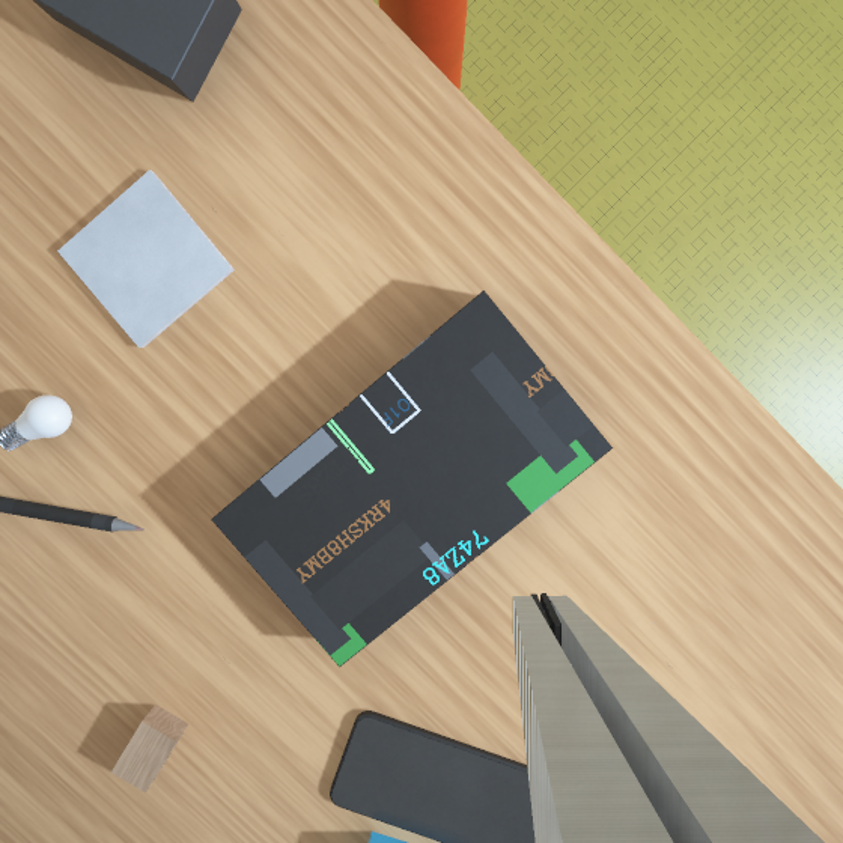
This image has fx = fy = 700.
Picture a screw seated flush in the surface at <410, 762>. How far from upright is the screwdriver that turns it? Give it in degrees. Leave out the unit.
0

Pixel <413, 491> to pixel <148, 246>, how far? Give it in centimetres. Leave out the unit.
24

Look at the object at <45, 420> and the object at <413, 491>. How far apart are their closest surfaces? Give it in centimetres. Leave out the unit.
12

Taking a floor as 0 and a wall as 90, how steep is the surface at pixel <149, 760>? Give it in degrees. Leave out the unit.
0

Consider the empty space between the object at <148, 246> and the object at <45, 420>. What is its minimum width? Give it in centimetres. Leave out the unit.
6

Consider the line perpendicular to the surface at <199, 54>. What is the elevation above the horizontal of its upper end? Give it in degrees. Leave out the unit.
0

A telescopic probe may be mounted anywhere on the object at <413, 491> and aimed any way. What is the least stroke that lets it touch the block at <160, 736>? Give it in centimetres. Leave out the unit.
13

